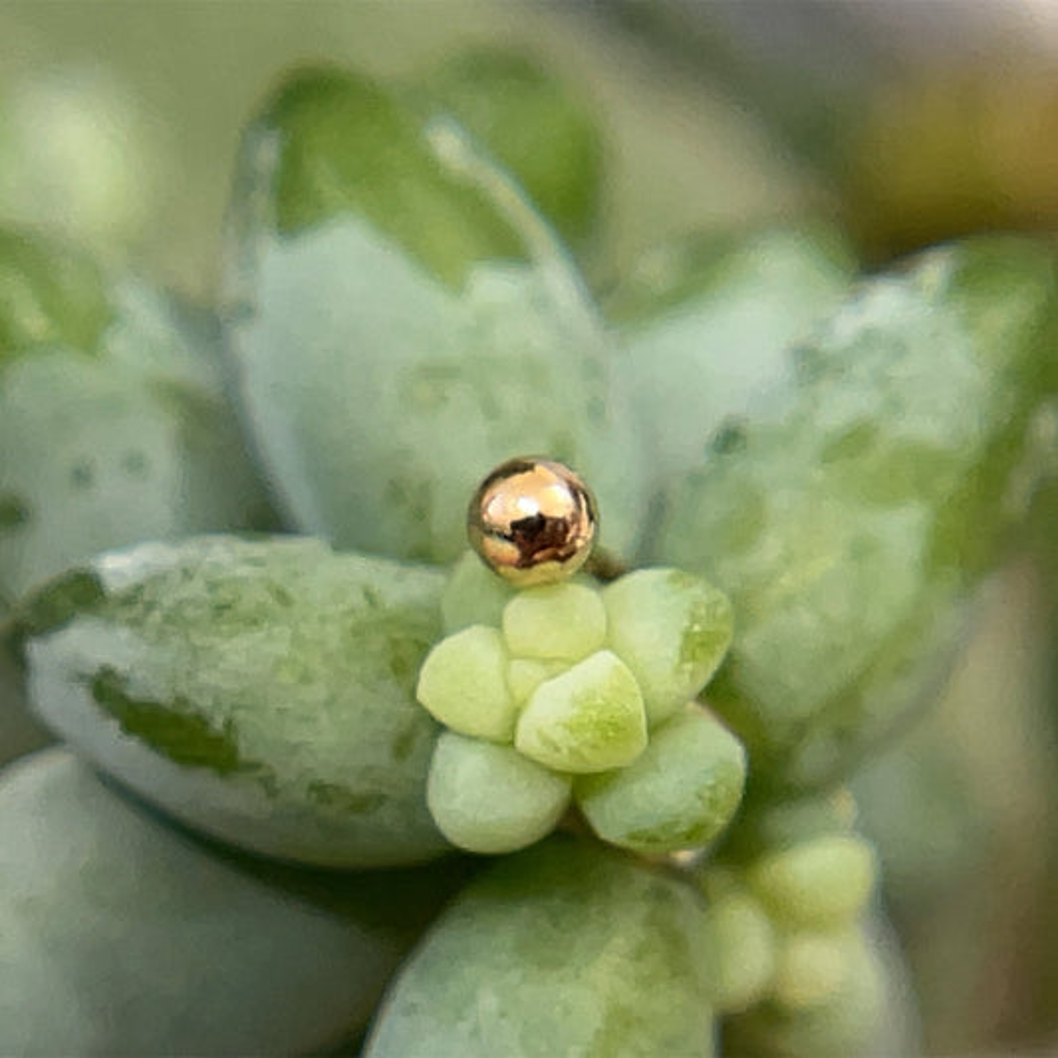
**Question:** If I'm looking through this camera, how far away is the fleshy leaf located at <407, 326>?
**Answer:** Estimated at 0.056 m.

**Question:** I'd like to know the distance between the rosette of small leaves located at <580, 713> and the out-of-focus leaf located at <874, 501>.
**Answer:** Just about 0.011 m.

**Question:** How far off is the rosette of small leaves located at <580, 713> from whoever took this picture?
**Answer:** 0.049 m from the camera.

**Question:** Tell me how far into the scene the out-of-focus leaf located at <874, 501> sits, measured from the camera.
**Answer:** Approximately 0.055 m.

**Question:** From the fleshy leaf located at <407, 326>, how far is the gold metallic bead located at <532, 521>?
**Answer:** Estimated: 0.009 m.

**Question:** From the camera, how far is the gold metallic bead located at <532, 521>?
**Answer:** 0.050 m, roughly.

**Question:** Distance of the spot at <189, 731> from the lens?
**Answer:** Close to 0.051 m.

